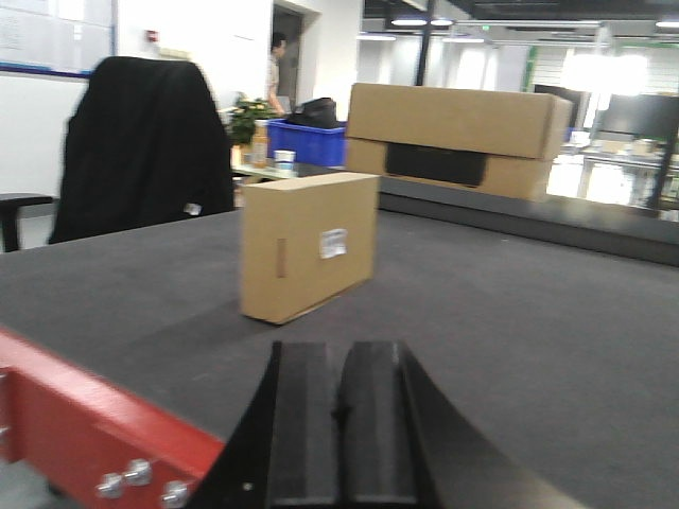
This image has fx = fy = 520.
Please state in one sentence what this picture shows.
The picture shows an indoor workspace with cardboard boxes on a dark surface, a red frame edge at the lower left, and dark gripper fingers in the foreground.
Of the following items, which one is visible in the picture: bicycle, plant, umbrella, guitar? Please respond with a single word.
Plant
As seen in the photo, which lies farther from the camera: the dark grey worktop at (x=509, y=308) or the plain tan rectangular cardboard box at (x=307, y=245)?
The farther one is the dark grey worktop.
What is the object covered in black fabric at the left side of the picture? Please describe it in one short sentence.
It appears to be a chair with a black garment draped over it.
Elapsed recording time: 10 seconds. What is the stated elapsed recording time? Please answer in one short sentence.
The elapsed recording time is 10 seconds.
